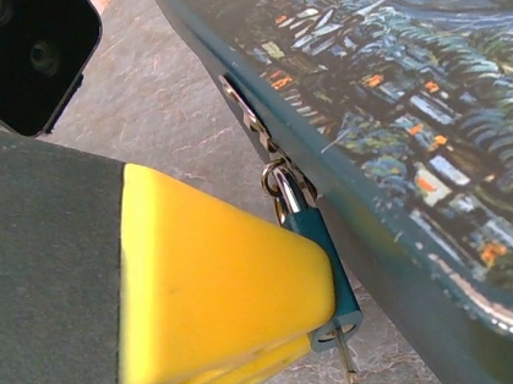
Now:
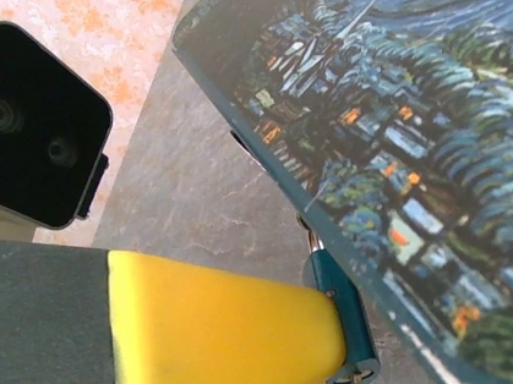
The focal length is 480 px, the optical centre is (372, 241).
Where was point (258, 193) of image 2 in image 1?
[218, 150]
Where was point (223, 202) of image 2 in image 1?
[175, 155]
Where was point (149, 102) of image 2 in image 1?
hidden
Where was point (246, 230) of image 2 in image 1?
[201, 184]
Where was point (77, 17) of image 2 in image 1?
out of view
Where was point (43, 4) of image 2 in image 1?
out of view
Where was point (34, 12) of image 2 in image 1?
out of view
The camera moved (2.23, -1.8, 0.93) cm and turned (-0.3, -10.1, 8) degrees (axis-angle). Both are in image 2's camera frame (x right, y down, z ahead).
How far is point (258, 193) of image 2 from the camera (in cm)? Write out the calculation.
In image 1: (218, 150)
Lens distortion: small
Without the rotation = (218, 150) rotated by (0.3, 10.1, -8) degrees = (296, 167)
Disparity in x = 296 − 258 = 38 px
Pixels from centre = 296 − 372 = -76 px
Depth = (focal length × move right − pixels from centre × move ahead) ÷ disparity = (480 × 2.23 − (-76) × 0.93) ÷ 38 = (1070.4 − (-70.68)) ÷ 38 = 1141.08 ÷ 38 = 30.0 cm
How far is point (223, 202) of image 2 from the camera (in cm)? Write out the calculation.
In image 1: (175, 155)
Lens distortion: small
Without the rotation = (175, 155) rotated by (0.3, 10.1, -8) degrees = (258, 178)
Disparity in x = 258 − 223 = 35 px
Pixels from centre = 258 − 372 = -114 px
Depth = (focal length × move right − pixels from centre × move ahead) ÷ disparity = (480 × 2.23 − (-114) × 0.93) ÷ 35 = (1070.4 − (-106.02)) ÷ 35 = 1176.42 ÷ 35 = 33.6 cm
